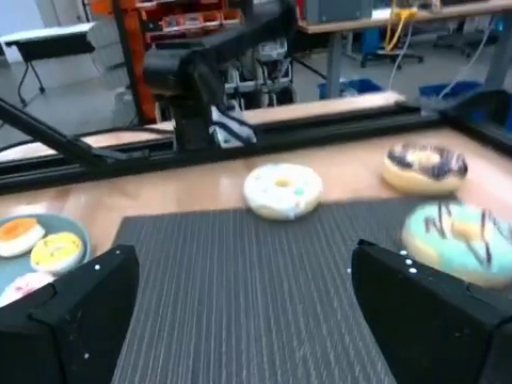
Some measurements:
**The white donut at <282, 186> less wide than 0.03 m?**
No.

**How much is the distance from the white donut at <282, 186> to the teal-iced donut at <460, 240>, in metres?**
Just about 0.159 m.

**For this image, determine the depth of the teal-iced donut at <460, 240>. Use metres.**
0.258 m from the camera.

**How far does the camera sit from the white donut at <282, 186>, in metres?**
It's about 0.359 m away.

